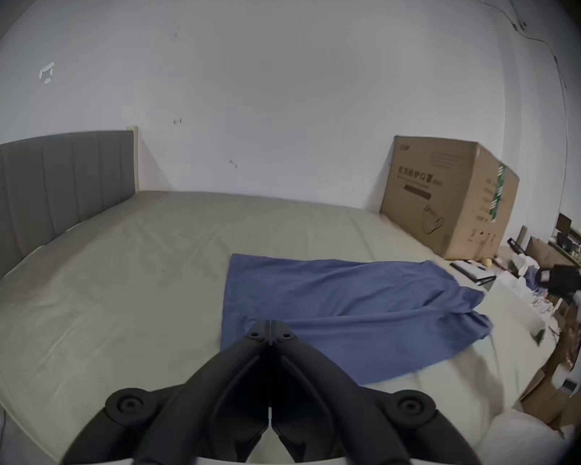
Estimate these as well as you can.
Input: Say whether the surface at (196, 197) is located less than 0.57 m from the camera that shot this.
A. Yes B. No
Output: B. No
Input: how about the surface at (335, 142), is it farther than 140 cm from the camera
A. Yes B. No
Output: B. No
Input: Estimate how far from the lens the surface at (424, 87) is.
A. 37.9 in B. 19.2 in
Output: A. 37.9 in
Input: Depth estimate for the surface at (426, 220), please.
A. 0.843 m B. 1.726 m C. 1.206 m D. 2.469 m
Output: A. 0.843 m
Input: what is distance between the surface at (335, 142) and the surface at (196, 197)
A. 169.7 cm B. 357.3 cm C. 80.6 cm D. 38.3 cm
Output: C. 80.6 cm
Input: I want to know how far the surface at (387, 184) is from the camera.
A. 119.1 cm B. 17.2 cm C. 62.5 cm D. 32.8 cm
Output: A. 119.1 cm
